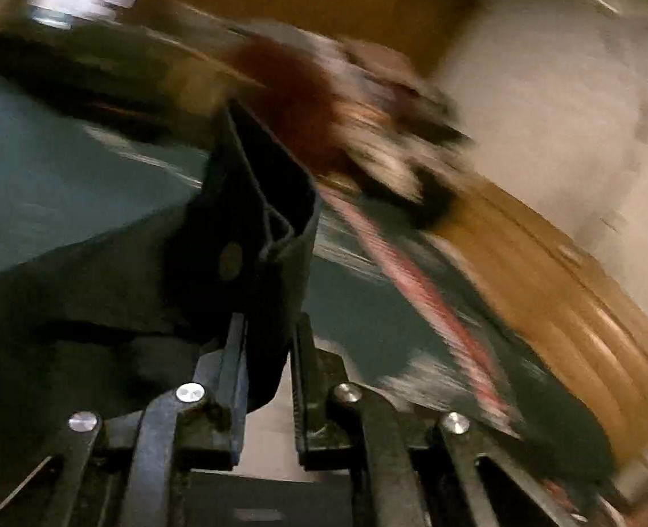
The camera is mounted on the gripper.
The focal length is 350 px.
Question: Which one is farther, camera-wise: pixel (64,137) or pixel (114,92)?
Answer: pixel (114,92)

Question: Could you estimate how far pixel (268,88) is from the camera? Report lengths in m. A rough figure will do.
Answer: 1.3 m

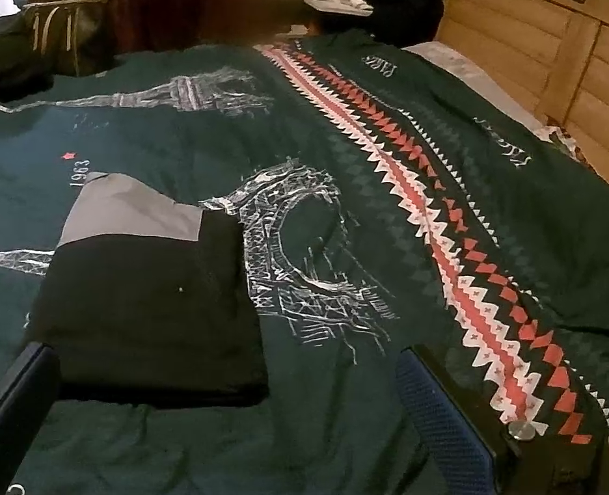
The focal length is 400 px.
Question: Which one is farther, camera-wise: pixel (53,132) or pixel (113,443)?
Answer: pixel (53,132)

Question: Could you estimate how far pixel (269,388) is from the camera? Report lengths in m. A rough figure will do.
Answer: 0.4 m

